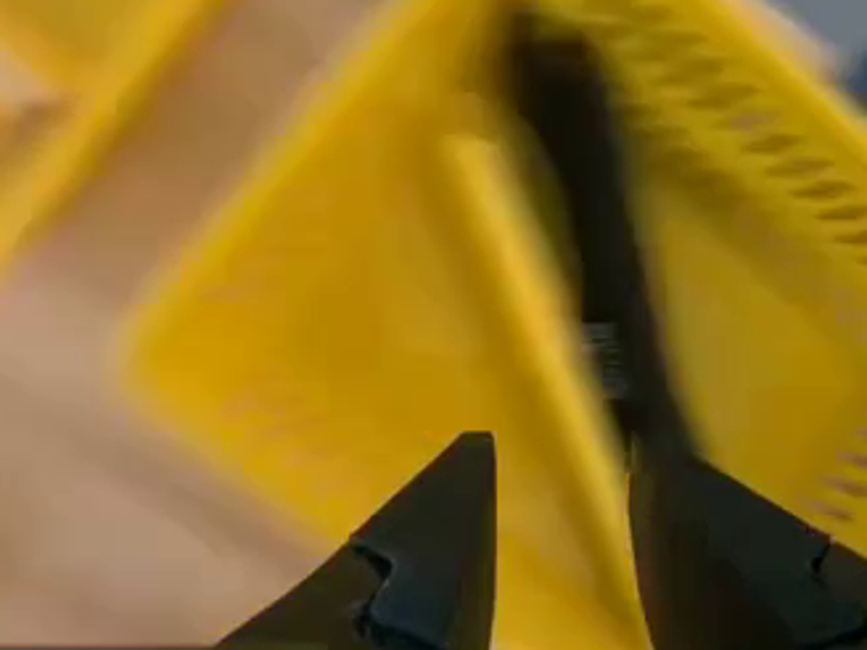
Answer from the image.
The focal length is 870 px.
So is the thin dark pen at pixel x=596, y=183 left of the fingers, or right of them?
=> Right, that's it.
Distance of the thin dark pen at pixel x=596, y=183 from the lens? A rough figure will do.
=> Somewhere near 18 cm.
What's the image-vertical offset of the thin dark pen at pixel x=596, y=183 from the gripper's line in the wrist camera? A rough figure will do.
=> Looks like 2 cm up.
